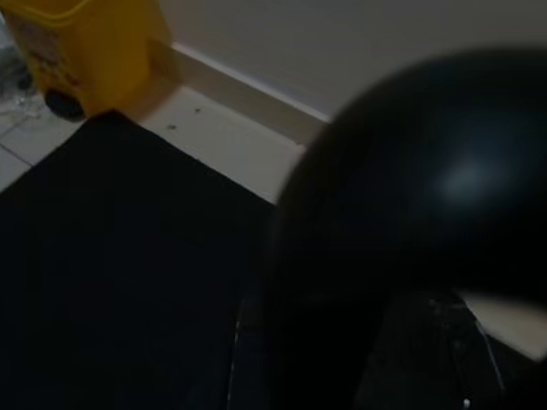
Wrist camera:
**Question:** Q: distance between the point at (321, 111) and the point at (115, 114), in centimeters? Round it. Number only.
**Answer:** 47

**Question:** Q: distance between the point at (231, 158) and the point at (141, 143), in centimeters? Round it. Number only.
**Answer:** 19

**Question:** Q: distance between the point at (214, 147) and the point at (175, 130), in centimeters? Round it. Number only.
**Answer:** 10

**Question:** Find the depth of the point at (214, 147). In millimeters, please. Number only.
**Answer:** 1207

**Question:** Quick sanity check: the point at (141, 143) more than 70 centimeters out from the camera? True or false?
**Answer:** true

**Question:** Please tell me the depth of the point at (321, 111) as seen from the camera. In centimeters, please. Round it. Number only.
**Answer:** 111

